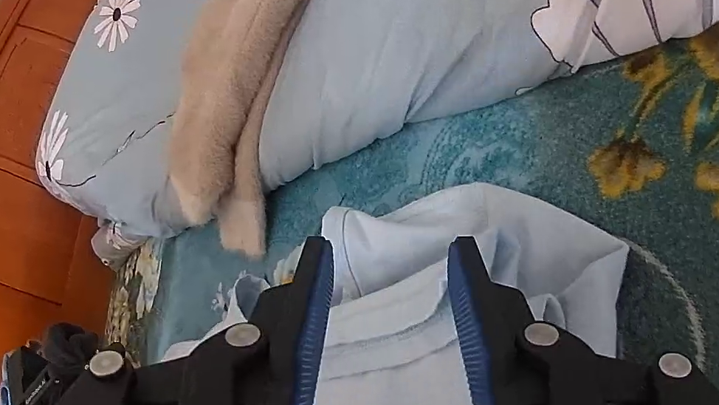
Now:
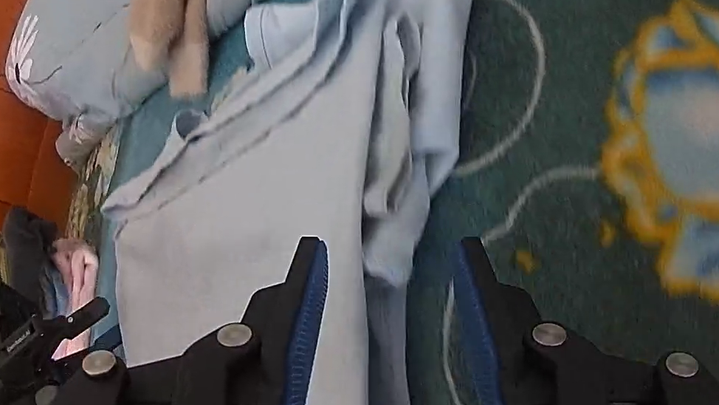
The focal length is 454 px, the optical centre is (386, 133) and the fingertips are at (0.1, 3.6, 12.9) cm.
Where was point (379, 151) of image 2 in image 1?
out of view
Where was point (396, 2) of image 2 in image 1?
[528, 261]
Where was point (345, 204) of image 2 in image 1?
out of view
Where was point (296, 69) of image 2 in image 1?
[406, 327]
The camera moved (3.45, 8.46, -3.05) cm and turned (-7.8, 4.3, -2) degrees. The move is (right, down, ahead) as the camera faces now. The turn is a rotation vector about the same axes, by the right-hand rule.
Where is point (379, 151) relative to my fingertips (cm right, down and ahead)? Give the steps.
Same point in image 1: out of view, so can't triangulate
Estimated depth ≈ 16.8 cm
Right of the camera = (x − centre x) × depth ÷ focal length = (379 − 386) × 16.8 ÷ 454 = -0.3 cm
Down from the camera = (y − centre y) × depth ÷ focal length = (151 − 133) × 16.8 ÷ 454 = 0.7 cm
Offset = (right, down, depth) − fingertips = (-0.3, 0.7, 16.8) − (0.1, 3.6, 12.9) = (-0.4, -2.9, 3.9) cm
Is that point where the fingertips would close? no
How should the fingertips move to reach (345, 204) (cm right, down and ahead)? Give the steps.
Same point in image 1: out of view, so can't triangulate
Estimated depth ≈ 16.6 cm
Right of the camera = (x − centre x) × depth ÷ focal length = (345 − 386) × 16.6 ÷ 454 = -1.5 cm
Down from the camera = (y − centre y) × depth ÷ focal length = (204 − 133) × 16.6 ÷ 454 = 2.6 cm
Offset = (right, down, depth) − fingertips = (-1.5, 2.6, 16.6) − (0.1, 3.6, 12.9) = (-1.6, -1.0, 3.7) cm
Is that point where the fingertips would close? no
